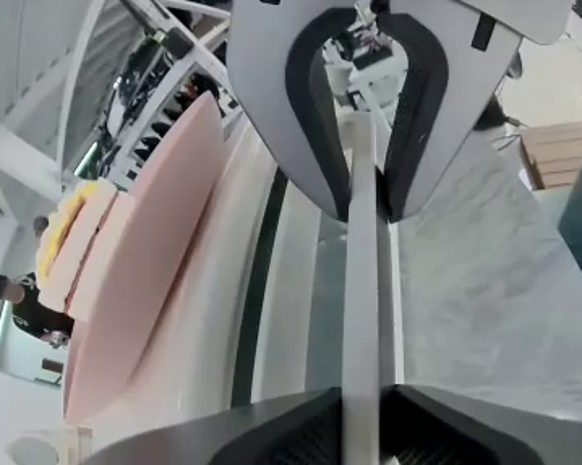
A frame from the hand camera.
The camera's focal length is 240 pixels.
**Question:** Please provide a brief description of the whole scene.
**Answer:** Grey gripper fingers with black pads are positioned around a narrow, pale bar in front of a white, box-like object. A pink plate holding layered food with a yellow part rests on the white object. Metal framework, various equipment and a person in dark clothing are visible in the background.

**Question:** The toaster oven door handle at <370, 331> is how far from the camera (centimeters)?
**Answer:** 9.5 cm

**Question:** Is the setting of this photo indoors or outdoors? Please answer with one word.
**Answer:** Indoors

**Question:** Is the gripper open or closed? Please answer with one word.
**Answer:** Closed

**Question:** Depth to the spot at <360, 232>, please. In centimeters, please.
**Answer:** 11.7 cm

